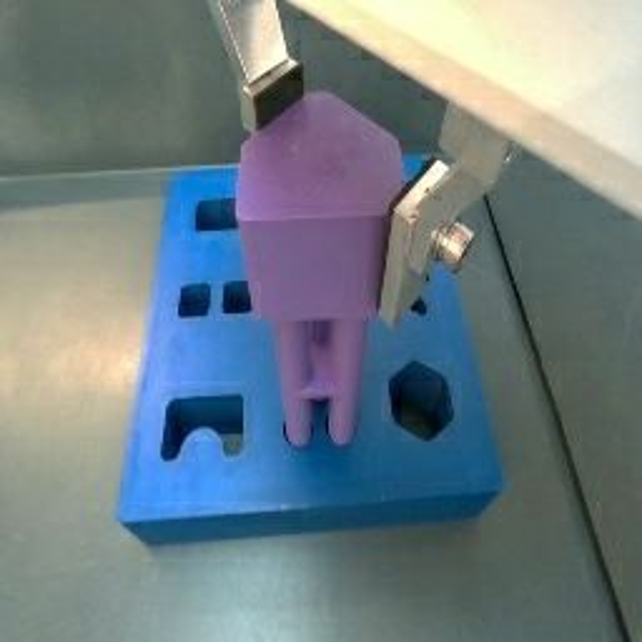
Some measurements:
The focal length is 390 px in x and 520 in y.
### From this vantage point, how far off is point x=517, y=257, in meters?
Roughly 0.352 m from the viewpoint.

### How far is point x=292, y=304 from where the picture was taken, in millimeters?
The camera is 139 mm from point x=292, y=304.

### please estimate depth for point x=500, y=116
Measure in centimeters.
Roughly 6.9 cm from the viewpoint.

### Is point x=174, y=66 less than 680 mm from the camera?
yes

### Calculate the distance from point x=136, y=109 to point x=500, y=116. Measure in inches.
About 16.2 in.

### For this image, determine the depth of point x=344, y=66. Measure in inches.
About 14.9 in from the camera.

